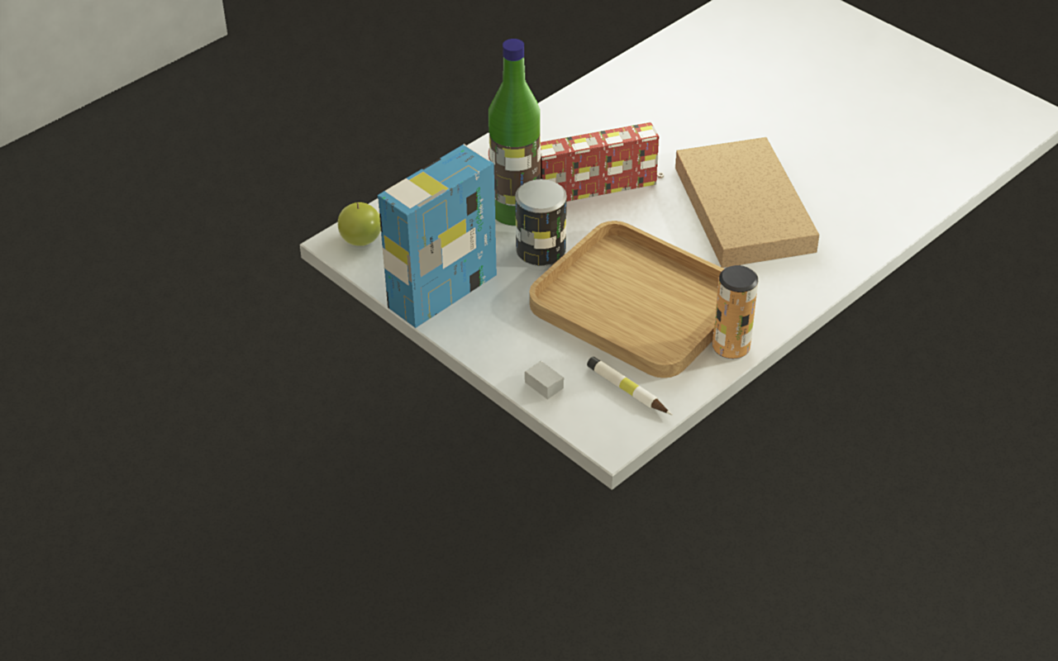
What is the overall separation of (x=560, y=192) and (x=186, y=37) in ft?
6.002

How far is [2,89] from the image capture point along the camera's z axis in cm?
365.3

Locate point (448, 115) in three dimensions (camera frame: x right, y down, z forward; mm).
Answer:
(-183, -490, 3810)

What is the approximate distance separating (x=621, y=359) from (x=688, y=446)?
79.2 cm

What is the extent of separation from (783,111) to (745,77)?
11.1cm

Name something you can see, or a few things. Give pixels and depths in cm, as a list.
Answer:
- tray [631,298]: 240.8 cm
- box [602,161]: 253.5 cm

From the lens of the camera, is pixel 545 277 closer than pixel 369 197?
Yes

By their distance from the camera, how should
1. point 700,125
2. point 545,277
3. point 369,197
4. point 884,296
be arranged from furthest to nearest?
1. point 369,197
2. point 884,296
3. point 700,125
4. point 545,277

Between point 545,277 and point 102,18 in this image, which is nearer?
point 545,277

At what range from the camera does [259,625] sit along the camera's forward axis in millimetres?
2794

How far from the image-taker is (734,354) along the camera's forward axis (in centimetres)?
231.2

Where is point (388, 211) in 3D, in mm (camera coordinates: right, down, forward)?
(-190, -160, 2258)

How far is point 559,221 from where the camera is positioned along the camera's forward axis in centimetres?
241.6

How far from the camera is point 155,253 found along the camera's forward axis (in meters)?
3.474

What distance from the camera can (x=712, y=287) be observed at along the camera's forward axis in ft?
7.951

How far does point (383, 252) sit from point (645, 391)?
0.411 metres

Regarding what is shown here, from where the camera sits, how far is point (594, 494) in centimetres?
299.6

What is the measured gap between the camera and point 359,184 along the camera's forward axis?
363.2 centimetres
